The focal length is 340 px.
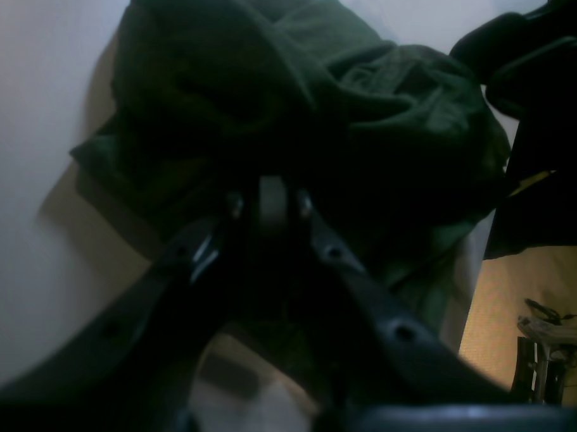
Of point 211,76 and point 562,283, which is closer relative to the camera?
point 211,76

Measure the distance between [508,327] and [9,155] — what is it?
2115 mm

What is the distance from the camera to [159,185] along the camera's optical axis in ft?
0.431

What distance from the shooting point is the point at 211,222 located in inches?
3.76

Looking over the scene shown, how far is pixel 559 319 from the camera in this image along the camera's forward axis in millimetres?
1937

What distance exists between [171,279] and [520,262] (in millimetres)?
2314

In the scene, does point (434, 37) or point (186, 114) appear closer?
point (186, 114)

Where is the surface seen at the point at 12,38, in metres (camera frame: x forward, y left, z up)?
(0.139, 0.120, 0.077)

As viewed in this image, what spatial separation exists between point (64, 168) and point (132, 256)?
4.7cm

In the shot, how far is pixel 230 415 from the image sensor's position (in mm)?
158

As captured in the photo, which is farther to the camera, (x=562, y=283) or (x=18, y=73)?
(x=562, y=283)

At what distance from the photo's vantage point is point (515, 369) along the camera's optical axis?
68.12 inches

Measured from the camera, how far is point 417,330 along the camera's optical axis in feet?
0.210

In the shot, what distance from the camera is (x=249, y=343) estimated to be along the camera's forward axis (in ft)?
0.559

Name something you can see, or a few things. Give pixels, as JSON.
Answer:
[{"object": "t-shirt", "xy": [297, 92]}]

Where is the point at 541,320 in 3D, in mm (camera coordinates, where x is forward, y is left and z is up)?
(1911, -1340, -559)

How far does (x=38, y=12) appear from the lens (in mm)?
148

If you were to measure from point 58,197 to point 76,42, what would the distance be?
0.076m
